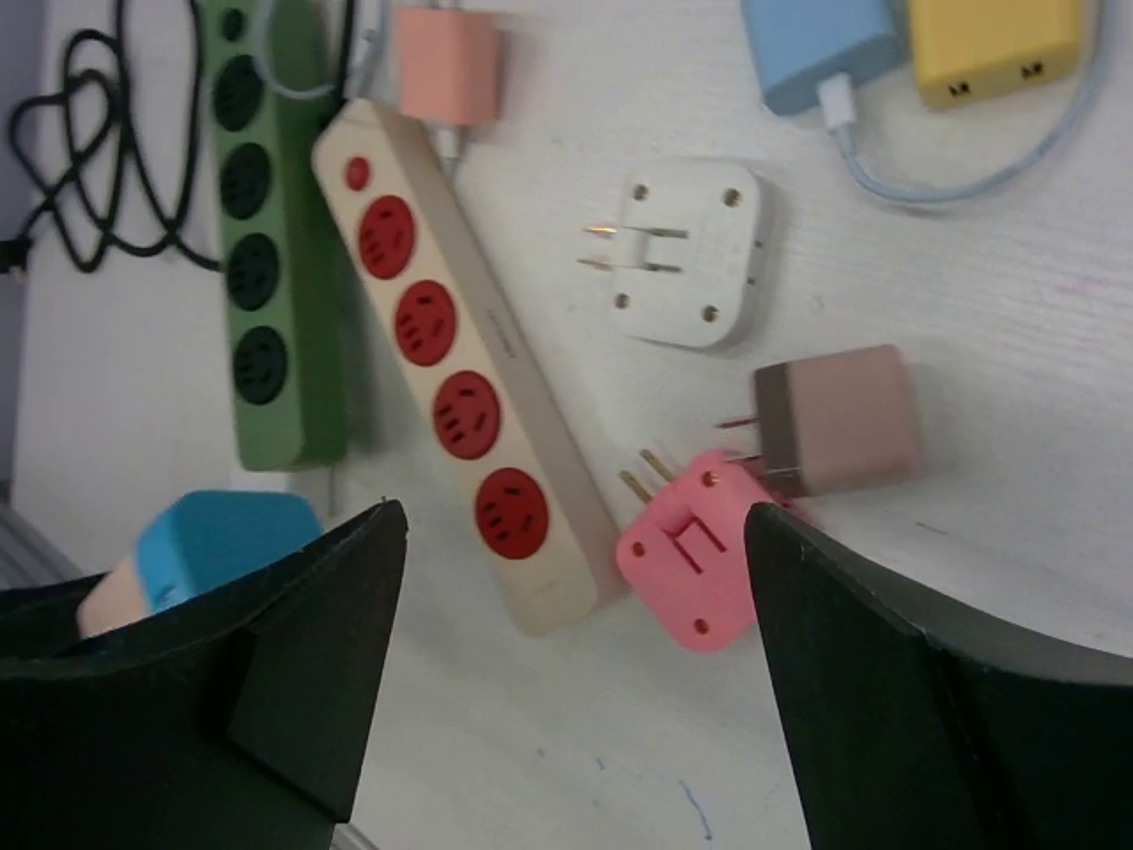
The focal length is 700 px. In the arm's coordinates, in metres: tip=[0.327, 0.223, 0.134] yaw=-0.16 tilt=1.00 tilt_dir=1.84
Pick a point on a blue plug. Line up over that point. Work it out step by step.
Blue plug: at (808, 43)
Where the gripper would land: (746, 487)
Gap right in the picture ≈ 0.025 m
Gap up in the picture ≈ 0.138 m
Picture right, in the arm's axes = (cos(yaw), sin(yaw)) = (cos(-0.16), sin(-0.16)) = (0.987, -0.159)
Picture up, in the arm's axes = (-sin(yaw), cos(yaw)) = (0.159, 0.987)
Move = gap right × picture right + gap up × picture up = 0.025 × (0.987, -0.159) + 0.138 × (0.159, 0.987) = (0.047, 0.132) m
New position = tip + move = (0.327, 0.223) + (0.047, 0.132) = (0.374, 0.355) m
Distance to move = √(0.047² + 0.132²) = 0.140 m
Lined up to begin with (within 0.02 m)? 0.140 ≥ 0.02, so no
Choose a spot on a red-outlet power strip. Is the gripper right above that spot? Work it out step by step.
Red-outlet power strip: at (470, 370)
Where the gripper would land: (746, 487)
Gap right in the picture ≈ -0.108 m
Gap up in the picture ≈ 0.043 m
Picture right, in the arm's axes = (cos(yaw), sin(yaw)) = (cos(-0.16), sin(-0.16)) = (0.987, -0.159)
Picture up, in the arm's axes = (-sin(yaw), cos(yaw)) = (0.159, 0.987)
Move = gap right × picture right + gap up × picture up = -0.108 × (0.987, -0.159) + 0.043 × (0.159, 0.987) = (-0.100, 0.060) m
New position = tip + move = (0.327, 0.223) + (-0.100, 0.060) = (0.227, 0.283) m
Distance to move = √((-0.100)² + 0.060²) = 0.117 m
Lined up (within 0.02 m)? 0.117 ≥ 0.02, so no
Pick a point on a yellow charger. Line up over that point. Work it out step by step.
Yellow charger: at (978, 48)
Where the gripper would land: (746, 487)
Gap right in the picture ≈ 0.071 m
Gap up in the picture ≈ 0.124 m
Picture right, in the arm's axes = (cos(yaw), sin(yaw)) = (cos(-0.16), sin(-0.16)) = (0.987, -0.159)
Picture up, in the arm's axes = (-sin(yaw), cos(yaw)) = (0.159, 0.987)
Move = gap right × picture right + gap up × picture up = 0.071 × (0.987, -0.159) + 0.124 × (0.159, 0.987) = (0.090, 0.111) m
New position = tip + move = (0.327, 0.223) + (0.090, 0.111) = (0.417, 0.334) m
Distance to move = √(0.090² + 0.111²) = 0.143 m
Lined up to begin with (within 0.02 m)? 0.143 ≥ 0.02, so no
